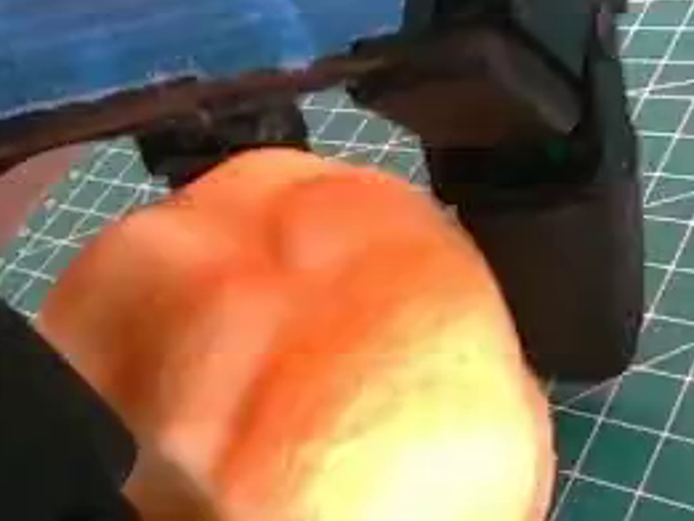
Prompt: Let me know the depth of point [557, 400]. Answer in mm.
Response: 155 mm

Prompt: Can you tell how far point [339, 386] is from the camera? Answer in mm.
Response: 111 mm

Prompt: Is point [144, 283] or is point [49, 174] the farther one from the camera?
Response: point [49, 174]

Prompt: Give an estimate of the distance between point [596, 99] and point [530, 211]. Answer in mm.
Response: 16 mm

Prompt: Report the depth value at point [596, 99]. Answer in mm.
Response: 120 mm

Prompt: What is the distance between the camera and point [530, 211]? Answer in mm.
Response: 128 mm

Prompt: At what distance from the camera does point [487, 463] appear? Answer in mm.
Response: 116 mm

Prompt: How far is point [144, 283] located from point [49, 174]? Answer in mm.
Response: 148 mm

